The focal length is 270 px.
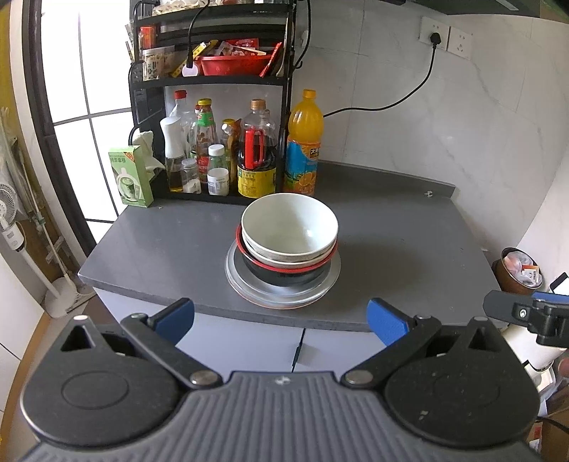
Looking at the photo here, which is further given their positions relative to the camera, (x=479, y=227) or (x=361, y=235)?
(x=479, y=227)

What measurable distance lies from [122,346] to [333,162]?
0.779 metres

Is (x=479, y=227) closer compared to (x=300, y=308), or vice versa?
(x=300, y=308)

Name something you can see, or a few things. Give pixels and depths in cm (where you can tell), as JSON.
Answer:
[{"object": "plugged-in socket", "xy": [435, 36], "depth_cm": 45.1}, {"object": "countertop", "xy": [391, 231], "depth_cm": 62.2}, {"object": "orange juice bottle", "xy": [304, 142], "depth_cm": 56.7}, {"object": "copper-coloured bin", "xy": [519, 272]}, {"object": "white marbled wall", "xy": [445, 124], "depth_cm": 63.7}, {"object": "red basket", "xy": [230, 64], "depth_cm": 46.8}]

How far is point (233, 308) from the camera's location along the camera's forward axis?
43.8 cm

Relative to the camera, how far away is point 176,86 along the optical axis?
25.23 inches

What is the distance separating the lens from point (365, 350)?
0.511 m

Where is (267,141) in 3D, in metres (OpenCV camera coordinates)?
(-0.032, -0.220, 0.570)

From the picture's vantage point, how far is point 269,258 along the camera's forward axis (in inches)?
14.83

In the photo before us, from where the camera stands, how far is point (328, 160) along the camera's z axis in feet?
2.549

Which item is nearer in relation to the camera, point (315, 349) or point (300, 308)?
point (300, 308)

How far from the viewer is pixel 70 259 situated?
1.283 m

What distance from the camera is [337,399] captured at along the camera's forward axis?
52mm

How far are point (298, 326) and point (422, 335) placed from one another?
1.295 ft

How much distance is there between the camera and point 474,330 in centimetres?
7.2

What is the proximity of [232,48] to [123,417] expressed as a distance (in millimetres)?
600

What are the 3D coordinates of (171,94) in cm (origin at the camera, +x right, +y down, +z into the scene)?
(-33.0, -43.2, 65.6)

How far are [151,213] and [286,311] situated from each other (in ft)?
1.401
